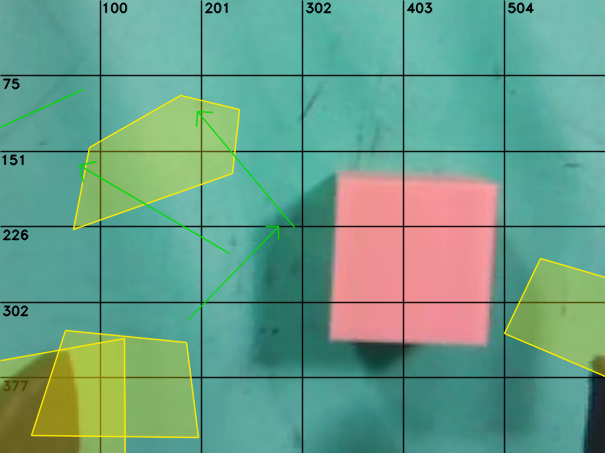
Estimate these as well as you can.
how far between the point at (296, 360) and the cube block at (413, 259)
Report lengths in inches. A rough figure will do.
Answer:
2
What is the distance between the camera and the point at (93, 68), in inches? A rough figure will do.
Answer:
7
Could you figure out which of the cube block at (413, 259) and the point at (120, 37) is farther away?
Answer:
point at (120, 37)
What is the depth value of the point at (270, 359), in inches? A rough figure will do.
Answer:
7
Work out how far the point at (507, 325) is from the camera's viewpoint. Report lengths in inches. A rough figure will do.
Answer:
7
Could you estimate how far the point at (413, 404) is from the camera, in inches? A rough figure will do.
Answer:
7
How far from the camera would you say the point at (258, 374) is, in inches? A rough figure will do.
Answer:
7
